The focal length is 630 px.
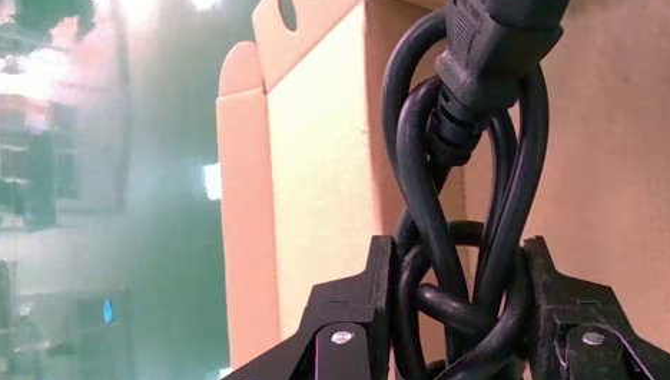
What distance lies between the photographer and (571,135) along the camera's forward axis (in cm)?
25.6

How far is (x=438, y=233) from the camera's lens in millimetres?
146

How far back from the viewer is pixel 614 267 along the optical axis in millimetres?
239

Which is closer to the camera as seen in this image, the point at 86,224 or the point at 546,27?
the point at 546,27

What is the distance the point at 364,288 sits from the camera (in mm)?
140

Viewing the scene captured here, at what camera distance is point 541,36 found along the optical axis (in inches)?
4.68

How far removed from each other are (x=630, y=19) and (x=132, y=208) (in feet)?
1.50

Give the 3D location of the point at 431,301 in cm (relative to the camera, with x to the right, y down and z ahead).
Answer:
(2.3, 2.7, 14.5)

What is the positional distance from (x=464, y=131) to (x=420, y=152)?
0.038ft

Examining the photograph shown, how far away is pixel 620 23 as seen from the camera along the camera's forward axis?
0.792 ft

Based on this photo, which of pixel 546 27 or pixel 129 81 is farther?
pixel 129 81

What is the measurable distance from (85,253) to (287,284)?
0.35 meters

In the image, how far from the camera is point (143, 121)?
0.56 m

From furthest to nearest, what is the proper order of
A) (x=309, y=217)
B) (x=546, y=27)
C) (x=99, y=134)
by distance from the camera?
(x=99, y=134)
(x=309, y=217)
(x=546, y=27)

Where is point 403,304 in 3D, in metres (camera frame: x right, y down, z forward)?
(0.016, 0.027, 0.146)

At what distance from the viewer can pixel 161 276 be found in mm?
538

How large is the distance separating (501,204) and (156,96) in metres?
0.44
